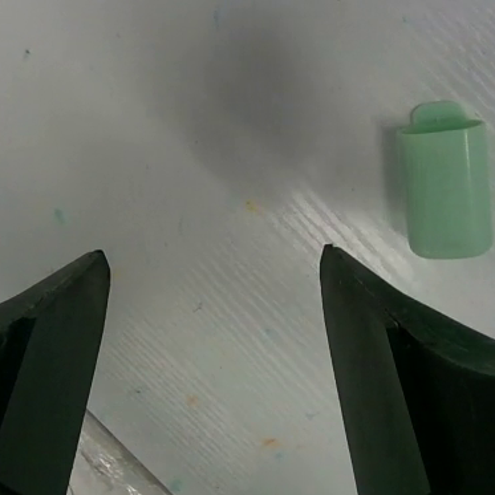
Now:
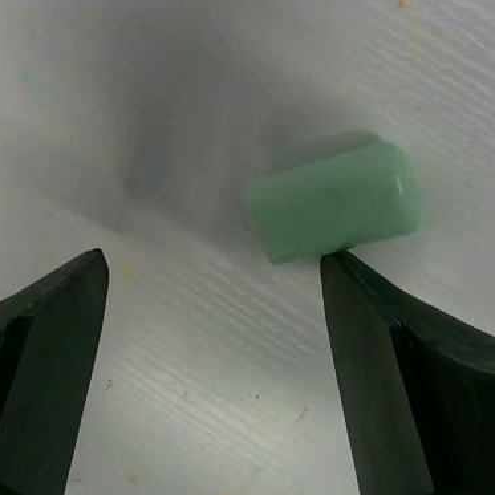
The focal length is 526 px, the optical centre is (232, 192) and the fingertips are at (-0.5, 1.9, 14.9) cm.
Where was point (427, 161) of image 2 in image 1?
out of view
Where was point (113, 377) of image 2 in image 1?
[202, 302]
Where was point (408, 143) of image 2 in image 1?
out of view
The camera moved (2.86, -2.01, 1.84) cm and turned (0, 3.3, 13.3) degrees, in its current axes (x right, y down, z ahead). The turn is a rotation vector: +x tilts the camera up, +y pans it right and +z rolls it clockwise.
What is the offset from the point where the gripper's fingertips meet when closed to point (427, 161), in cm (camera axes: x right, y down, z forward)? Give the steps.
Match in image 1: out of view, so can't triangulate
Depth ≈ 13.3 cm
Right of the camera = (x - centre x) · depth / focal length = (427 - 232) · 13.3 / 526 = 4.9 cm
Down from the camera = (y - centre y) · depth / focal length = (161 - 192) · 13.3 / 526 = -0.8 cm
Offset = (right, down, depth) - fingertips = (4.9, -0.8, 13.3) - (-0.5, 1.9, 14.9) = (5.4, -2.7, -1.6) cm
Would closing now pinch that exact spot? no
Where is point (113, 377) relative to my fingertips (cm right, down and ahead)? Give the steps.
Match in image 1: (202, 302)
Lens distortion: small
Without the rotation = (202, 302) rotated by (0, -3.3, -13.3) degrees = (198, 310)
Shift in x = 198 - 113 = 85 px
Pixels from centre = 198 - 232 = -34 px
Depth = (focal length · move right - pixels from centre · move ahead) / shift = (526 · 2.86 - (-34) · 1.84) / 85 = (1504.36 - (-62.56)) / 85 = 1566.92 / 85 = 18.4 cm
Right of the camera = (x - centre x) · depth / focal length = (113 - 232) · 18.4 / 526 = -4.2 cm
Down from the camera = (y - centre y) · depth / focal length = (377 - 192) · 18.4 / 526 = 6.5 cm
Offset = (right, down, depth) - fingertips = (-4.2, 6.5, 18.4) - (-0.5, 1.9, 14.9) = (-3.7, 4.6, 3.5) cm
Would closing now pinch that exact spot? no
